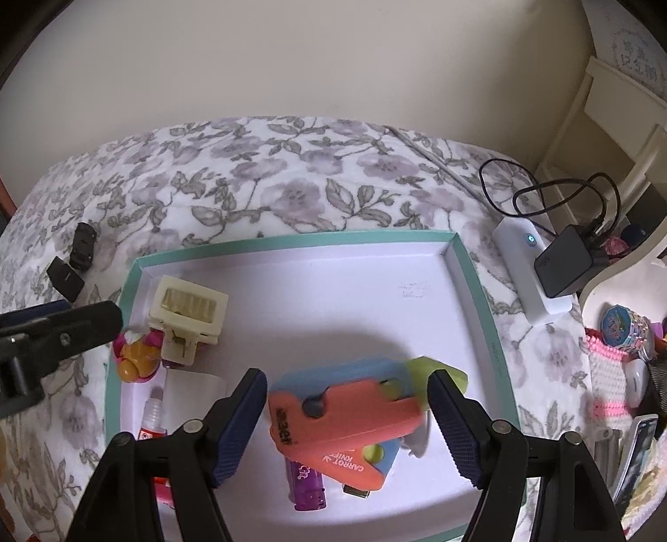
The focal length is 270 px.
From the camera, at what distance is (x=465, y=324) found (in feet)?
0.66

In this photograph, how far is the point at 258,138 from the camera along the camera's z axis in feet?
1.14

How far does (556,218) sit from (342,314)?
1.262 ft

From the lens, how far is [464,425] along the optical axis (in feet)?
0.22

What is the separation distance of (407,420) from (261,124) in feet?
1.42

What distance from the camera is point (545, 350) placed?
0.19 m

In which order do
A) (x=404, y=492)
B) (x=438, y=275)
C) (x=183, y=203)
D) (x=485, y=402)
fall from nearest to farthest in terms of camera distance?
(x=404, y=492), (x=485, y=402), (x=438, y=275), (x=183, y=203)

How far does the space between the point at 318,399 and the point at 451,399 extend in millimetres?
53

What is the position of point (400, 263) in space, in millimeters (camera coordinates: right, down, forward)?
(58, -7, 229)

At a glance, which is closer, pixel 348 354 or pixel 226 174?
pixel 348 354

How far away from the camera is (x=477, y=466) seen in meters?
0.05

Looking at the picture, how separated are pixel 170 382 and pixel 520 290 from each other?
302mm

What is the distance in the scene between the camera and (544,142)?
356 millimetres

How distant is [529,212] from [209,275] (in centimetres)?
39.1

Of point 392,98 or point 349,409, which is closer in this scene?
point 349,409

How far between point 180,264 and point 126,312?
0.211 ft

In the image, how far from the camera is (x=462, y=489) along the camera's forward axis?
0.416 ft

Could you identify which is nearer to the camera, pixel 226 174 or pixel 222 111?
pixel 226 174

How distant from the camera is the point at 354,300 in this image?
0.21 m

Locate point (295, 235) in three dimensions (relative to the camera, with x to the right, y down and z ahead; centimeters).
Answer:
(-2.9, -2.7, 20.6)

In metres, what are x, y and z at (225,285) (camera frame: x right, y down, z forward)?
(-0.089, 0.010, 0.212)

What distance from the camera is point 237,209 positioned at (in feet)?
0.86

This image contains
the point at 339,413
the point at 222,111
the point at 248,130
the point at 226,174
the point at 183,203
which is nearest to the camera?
the point at 339,413
